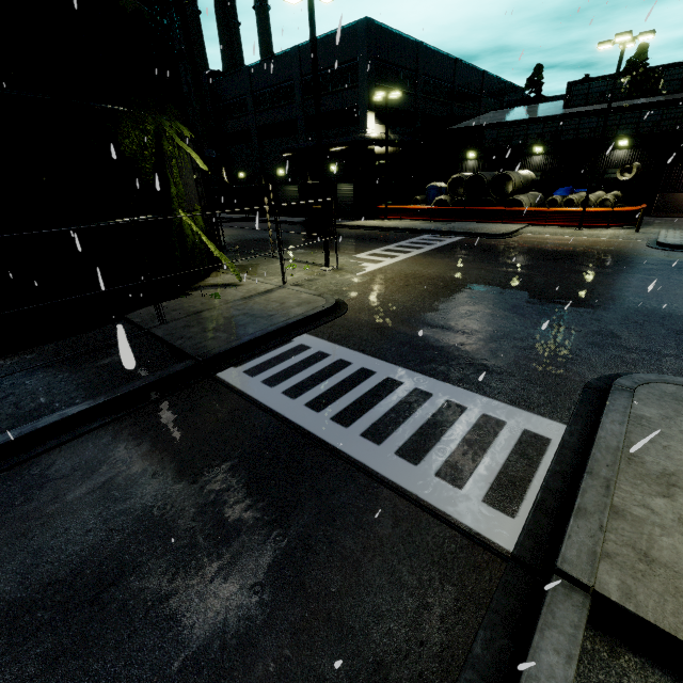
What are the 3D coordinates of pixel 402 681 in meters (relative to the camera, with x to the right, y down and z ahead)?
(0.54, 2.98, 2.99)

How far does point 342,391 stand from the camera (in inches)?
280

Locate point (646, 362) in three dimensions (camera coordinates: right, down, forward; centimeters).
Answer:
(676, 46, 758)

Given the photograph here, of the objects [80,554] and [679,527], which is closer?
[679,527]

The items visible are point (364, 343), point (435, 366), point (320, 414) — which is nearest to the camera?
point (320, 414)

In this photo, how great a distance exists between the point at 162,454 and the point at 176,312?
6.69m

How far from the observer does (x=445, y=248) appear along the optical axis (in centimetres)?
2000

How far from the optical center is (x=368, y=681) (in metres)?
3.00

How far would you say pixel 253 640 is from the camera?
10.8ft

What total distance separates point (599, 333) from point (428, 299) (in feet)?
16.3

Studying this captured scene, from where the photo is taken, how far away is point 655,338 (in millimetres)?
8555

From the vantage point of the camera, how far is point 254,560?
4.00m

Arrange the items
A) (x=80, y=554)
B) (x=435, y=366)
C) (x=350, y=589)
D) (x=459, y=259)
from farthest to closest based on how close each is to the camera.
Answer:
(x=459, y=259) > (x=435, y=366) > (x=80, y=554) > (x=350, y=589)

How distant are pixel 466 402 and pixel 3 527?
7.31m

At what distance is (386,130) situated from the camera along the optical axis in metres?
29.1

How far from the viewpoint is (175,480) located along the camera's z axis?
514cm

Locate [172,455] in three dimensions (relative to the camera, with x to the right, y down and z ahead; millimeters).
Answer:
(-2792, 1876, 5637)

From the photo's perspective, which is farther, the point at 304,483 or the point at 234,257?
the point at 234,257

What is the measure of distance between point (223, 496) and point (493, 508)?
3683 millimetres

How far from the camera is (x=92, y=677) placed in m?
3.12

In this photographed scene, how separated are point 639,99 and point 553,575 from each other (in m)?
37.9

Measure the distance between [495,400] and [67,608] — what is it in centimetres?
679

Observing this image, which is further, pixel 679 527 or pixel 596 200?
pixel 596 200
